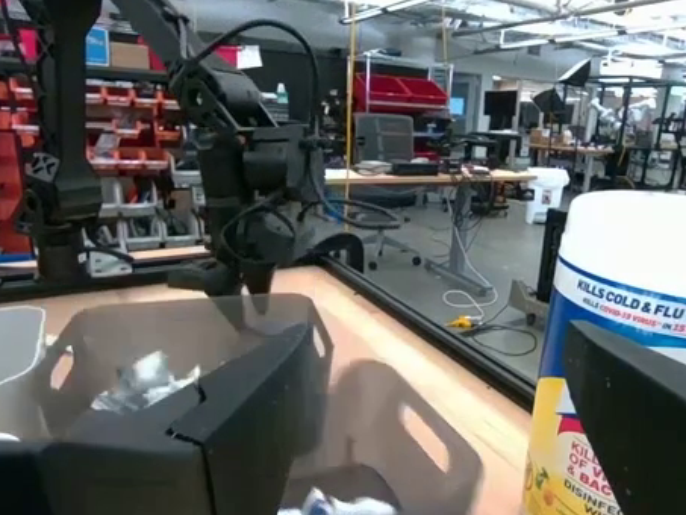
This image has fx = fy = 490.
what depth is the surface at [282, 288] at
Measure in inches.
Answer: 27.1 in
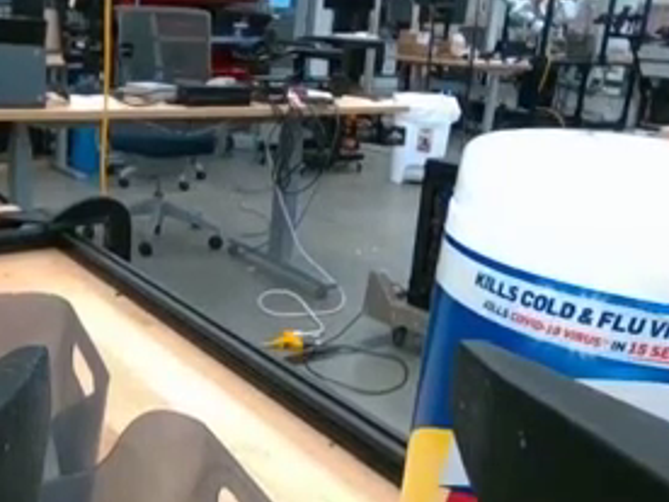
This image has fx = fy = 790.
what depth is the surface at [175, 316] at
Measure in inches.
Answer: 23.7 in
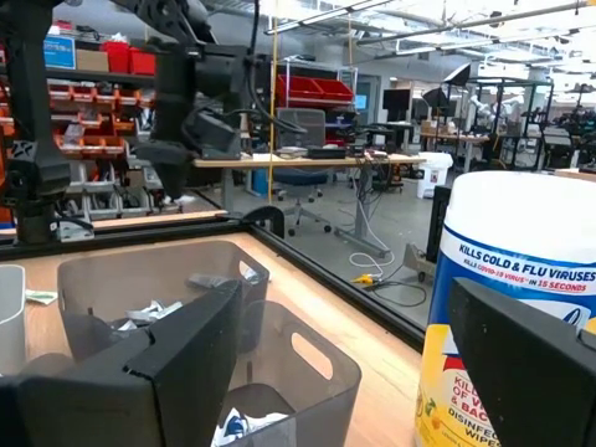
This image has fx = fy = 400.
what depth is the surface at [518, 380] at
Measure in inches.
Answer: 3.0 in
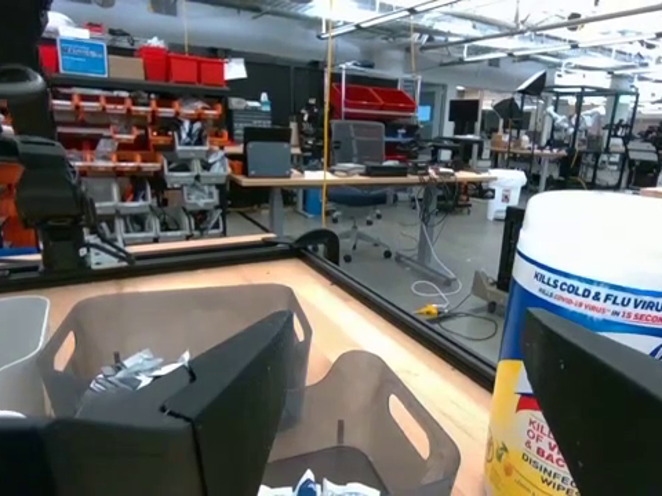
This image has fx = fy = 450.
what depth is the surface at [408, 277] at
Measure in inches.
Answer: 117.3 in
